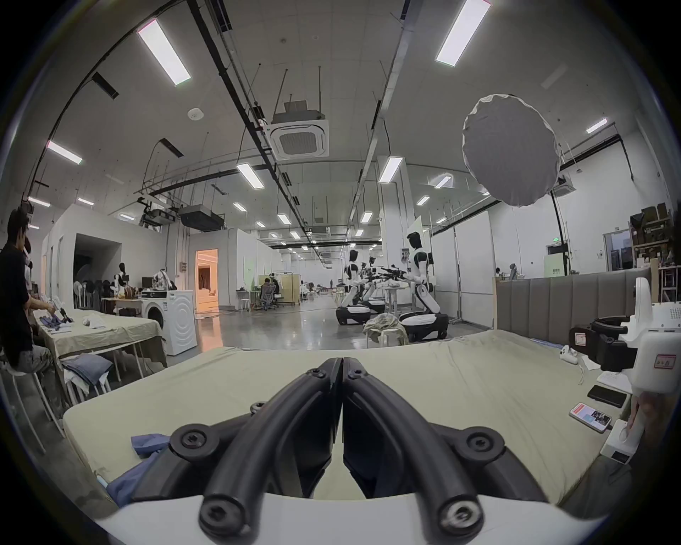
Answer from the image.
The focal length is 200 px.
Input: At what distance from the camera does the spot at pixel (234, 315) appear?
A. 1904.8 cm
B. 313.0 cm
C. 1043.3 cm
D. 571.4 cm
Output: D.
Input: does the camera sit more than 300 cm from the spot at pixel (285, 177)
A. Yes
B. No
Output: A.
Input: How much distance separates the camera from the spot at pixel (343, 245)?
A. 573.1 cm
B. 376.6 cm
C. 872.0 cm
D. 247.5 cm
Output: C.
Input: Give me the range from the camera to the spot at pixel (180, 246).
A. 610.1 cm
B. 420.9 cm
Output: A.
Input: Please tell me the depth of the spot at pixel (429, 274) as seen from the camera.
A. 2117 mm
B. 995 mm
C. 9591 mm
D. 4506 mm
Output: D.
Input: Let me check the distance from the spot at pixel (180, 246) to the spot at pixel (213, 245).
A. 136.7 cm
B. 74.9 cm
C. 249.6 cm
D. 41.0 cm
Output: A.
